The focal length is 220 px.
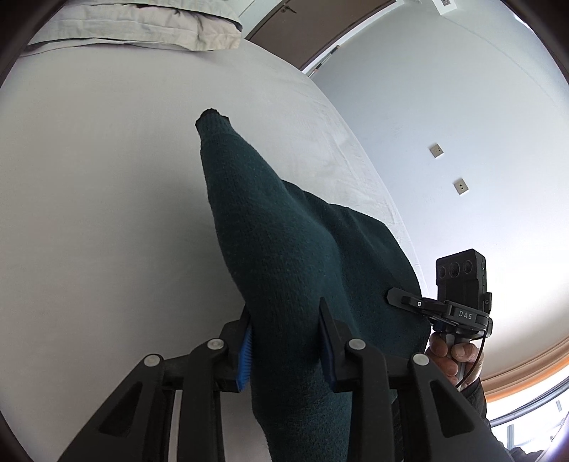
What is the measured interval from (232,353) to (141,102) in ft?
1.203

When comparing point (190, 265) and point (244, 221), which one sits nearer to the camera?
point (244, 221)

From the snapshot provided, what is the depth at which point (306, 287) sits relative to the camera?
0.349 feet

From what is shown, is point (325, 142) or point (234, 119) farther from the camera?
point (325, 142)

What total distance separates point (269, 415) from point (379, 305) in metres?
0.154

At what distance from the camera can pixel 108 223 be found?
0.504 feet

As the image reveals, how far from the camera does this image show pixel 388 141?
1.554 meters

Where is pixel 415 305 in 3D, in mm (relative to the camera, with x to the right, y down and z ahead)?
(140, 65, 198)

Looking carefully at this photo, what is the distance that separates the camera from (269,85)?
58.9 cm

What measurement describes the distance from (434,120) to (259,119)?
64.99 inches

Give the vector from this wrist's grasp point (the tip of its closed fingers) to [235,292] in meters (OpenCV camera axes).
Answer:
(-0.051, 0.014, 0.088)

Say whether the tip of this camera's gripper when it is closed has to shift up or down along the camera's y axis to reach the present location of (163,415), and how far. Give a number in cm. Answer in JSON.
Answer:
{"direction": "down", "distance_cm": 2.0}

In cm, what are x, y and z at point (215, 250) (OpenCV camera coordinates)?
(-7.4, 0.5, 22.5)

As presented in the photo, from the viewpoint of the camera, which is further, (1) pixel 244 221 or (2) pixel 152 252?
(2) pixel 152 252

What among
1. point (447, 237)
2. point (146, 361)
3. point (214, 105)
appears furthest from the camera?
point (447, 237)

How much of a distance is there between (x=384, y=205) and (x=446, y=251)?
3.163ft

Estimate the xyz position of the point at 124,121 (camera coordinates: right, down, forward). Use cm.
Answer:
(-21.6, -16.6, 19.9)

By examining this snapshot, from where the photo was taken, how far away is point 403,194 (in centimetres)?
148.7

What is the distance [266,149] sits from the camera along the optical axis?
0.385m

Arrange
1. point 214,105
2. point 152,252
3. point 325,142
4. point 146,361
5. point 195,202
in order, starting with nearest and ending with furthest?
point 146,361 → point 152,252 → point 195,202 → point 214,105 → point 325,142

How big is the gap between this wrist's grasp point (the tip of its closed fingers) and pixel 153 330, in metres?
0.115

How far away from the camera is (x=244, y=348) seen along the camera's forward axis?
82 millimetres

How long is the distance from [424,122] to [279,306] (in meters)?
1.941

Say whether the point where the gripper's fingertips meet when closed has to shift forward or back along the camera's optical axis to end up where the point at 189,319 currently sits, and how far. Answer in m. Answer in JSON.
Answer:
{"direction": "forward", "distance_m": 0.044}

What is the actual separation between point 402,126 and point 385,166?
410 millimetres

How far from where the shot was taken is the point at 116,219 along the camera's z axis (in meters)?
0.161

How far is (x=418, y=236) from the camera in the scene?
1407 millimetres
